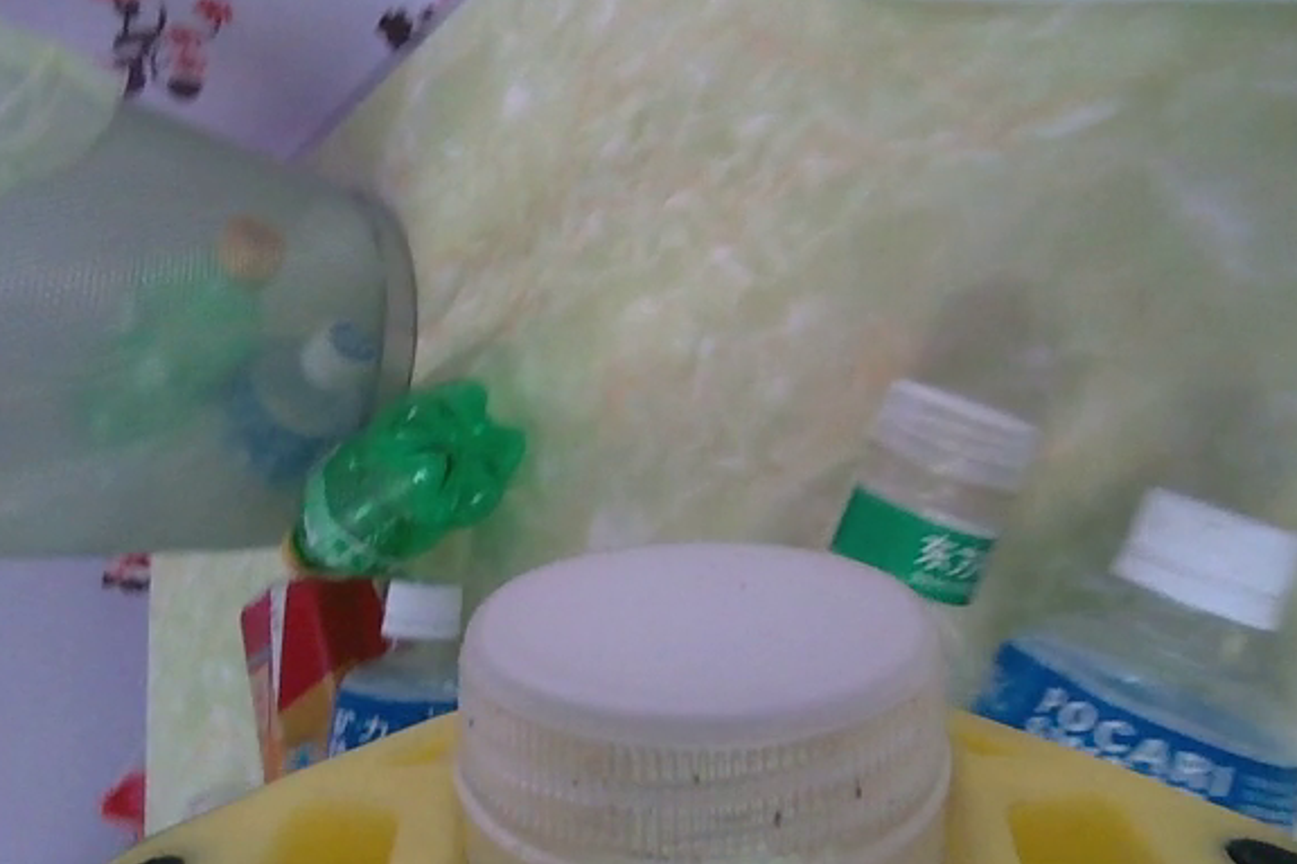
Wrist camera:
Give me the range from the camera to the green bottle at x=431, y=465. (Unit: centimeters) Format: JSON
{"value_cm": 34.4}
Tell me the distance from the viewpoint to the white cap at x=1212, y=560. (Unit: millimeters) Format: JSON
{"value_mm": 174}
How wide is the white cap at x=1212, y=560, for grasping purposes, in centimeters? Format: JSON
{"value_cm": 2.1}
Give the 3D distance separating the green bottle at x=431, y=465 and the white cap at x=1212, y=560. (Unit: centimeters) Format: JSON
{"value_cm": 26.6}
